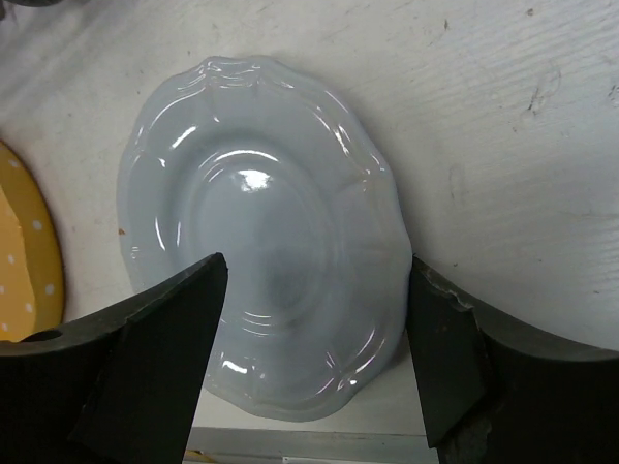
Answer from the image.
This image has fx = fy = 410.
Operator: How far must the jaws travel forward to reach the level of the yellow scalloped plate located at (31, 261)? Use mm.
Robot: 55 mm
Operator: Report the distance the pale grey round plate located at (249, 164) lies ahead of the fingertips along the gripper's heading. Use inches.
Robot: 1.6 in
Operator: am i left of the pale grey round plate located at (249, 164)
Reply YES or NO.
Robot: NO
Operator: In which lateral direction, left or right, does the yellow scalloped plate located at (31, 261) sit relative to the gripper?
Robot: left
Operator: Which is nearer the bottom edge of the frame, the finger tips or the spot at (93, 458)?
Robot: the spot at (93, 458)
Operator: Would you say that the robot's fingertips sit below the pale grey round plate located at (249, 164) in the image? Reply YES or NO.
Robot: YES
